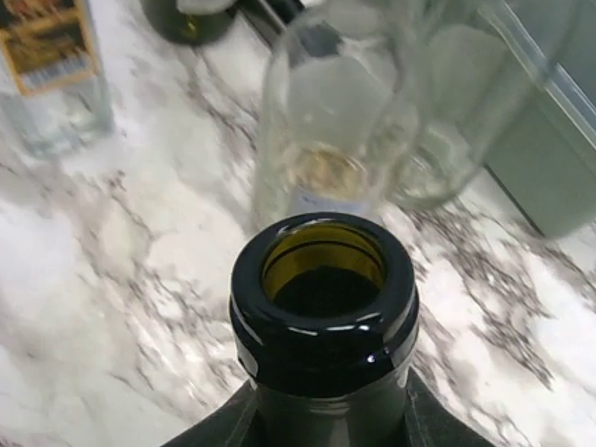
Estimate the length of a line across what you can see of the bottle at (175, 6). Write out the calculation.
Actual size ≈ 6.5 cm
Edges: (142, 6), (231, 6)
Size in pixels = 231 - 142 = 89 px
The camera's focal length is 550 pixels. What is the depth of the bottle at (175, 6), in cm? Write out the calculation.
Depth = focal length * actual size / size in pixels = 550 * 6.5 / 89 = 40.2 cm
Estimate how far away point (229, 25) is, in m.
0.427
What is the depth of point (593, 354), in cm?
42.3
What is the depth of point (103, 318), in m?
0.337
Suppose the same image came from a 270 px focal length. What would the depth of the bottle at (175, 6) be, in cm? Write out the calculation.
Depth = focal length * actual size / size in pixels = 270 * 6.5 / 89 = 19.7 cm
